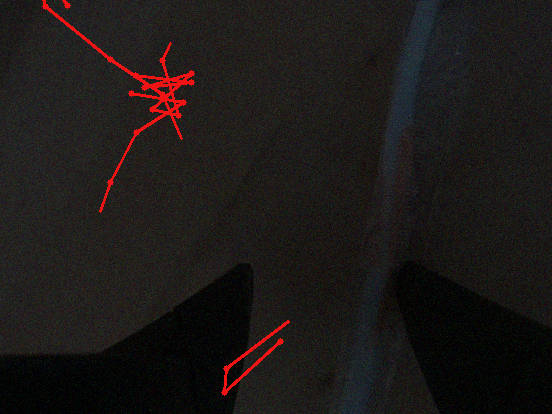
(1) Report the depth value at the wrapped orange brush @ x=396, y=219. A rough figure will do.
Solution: 4 in
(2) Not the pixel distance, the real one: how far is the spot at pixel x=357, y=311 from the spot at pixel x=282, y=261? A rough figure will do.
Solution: 1 in
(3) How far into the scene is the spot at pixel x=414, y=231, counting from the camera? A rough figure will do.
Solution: 3 in
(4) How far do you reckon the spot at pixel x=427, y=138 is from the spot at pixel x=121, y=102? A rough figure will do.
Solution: 3 in
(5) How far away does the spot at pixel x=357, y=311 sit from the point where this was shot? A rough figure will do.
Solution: 4 in
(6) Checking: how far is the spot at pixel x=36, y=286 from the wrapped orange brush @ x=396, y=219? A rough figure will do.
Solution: 5 in
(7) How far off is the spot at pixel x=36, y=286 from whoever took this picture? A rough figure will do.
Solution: 5 in
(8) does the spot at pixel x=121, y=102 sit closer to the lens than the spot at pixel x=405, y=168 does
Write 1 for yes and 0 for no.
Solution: 0
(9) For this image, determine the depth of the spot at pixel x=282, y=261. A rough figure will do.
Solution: 4 in
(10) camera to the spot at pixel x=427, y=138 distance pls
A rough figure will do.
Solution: 3 in
